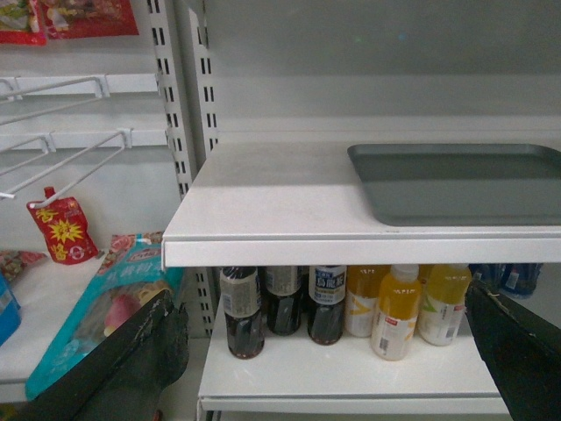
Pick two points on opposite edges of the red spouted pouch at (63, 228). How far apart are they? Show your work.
Physical size ≈ 13.8 cm
Opposite edges: (51, 203), (80, 261)
Size in the image = √((80 − 51)² + (261 − 203)²) = 65 px
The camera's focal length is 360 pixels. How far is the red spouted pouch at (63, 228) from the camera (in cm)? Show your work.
Depth = focal length × physical size ÷ size in the image = 360 × 13.8 ÷ 65 = 76.4 cm
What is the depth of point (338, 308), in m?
0.600
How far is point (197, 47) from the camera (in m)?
0.622
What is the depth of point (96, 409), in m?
0.065
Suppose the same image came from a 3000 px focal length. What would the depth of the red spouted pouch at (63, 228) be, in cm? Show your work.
Depth = focal length × physical size ÷ size in the image = 3000 × 13.8 ÷ 65 = 636.9 cm
